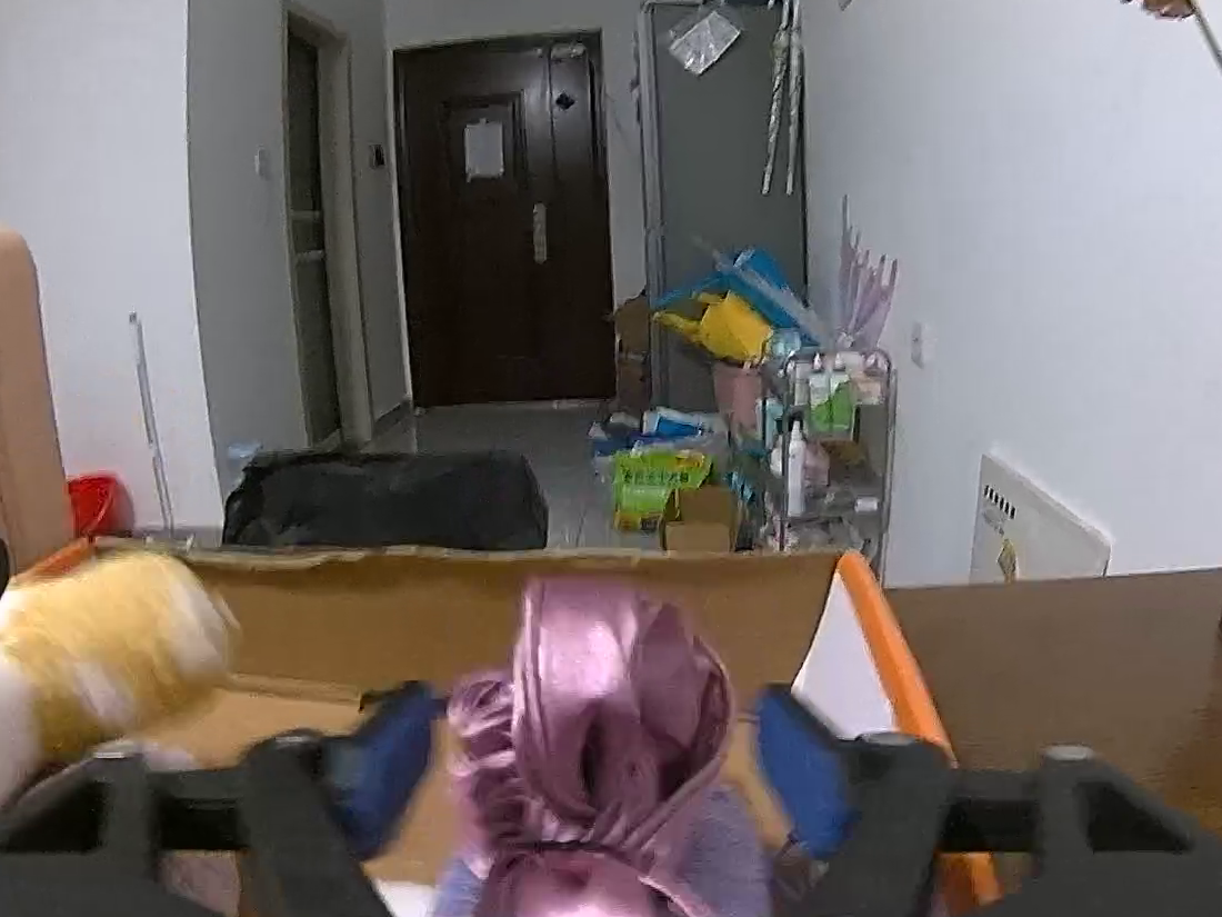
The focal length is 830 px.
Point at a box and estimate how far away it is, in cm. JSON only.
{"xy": [703, 517], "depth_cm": 206.9}
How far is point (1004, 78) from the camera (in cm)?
103.6
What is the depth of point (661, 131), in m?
2.622
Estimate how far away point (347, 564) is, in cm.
31.4
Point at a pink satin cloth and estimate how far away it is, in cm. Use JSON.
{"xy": [592, 748], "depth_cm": 12.7}
